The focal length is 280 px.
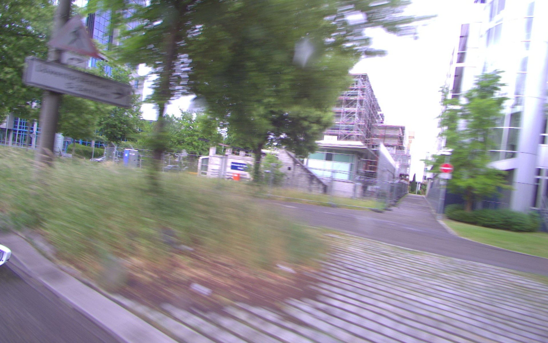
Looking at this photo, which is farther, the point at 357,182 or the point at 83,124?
the point at 357,182

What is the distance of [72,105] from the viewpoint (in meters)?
11.3

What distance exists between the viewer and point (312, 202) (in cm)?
1601

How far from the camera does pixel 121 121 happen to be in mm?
32640

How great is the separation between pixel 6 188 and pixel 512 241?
14.9 metres

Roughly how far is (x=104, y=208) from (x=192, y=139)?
135 ft

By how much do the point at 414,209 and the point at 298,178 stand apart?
1102 centimetres

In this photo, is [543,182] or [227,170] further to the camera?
[227,170]

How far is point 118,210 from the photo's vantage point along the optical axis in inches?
175

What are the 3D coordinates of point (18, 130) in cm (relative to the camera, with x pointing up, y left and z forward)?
(732, 4054, 4440)

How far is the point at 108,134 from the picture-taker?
31.9 m

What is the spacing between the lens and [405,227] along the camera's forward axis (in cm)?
1087

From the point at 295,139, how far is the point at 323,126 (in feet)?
15.3

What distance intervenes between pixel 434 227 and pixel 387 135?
55.9 m

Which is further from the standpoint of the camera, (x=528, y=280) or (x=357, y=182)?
(x=357, y=182)

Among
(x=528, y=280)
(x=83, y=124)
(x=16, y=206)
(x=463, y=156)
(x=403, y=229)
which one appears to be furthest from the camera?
(x=463, y=156)

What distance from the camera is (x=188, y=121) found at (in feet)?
147

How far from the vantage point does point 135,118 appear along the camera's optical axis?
32996 mm

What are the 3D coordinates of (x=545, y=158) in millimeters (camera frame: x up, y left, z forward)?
(1358, -18608, 19398)

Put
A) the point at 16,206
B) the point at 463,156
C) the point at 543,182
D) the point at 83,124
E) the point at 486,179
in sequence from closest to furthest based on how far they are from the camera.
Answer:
1. the point at 16,206
2. the point at 83,124
3. the point at 486,179
4. the point at 463,156
5. the point at 543,182

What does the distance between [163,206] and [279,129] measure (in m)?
13.8

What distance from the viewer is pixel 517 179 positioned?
18326mm

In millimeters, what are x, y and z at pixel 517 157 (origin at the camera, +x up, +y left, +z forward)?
(1377, -15753, 18327)
